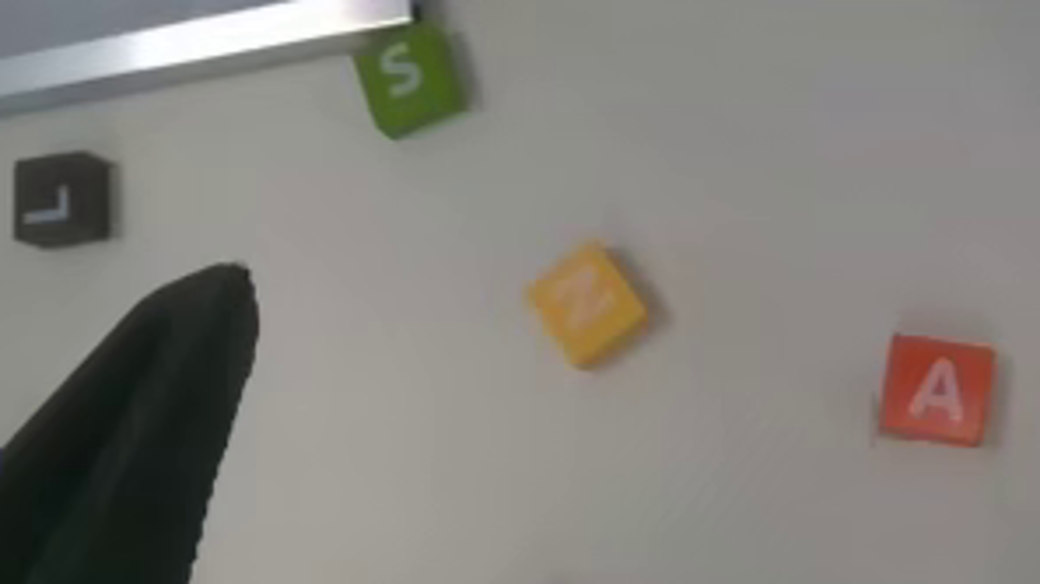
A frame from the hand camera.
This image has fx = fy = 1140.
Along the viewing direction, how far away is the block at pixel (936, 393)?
33.7 cm
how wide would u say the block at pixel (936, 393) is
3.2 cm
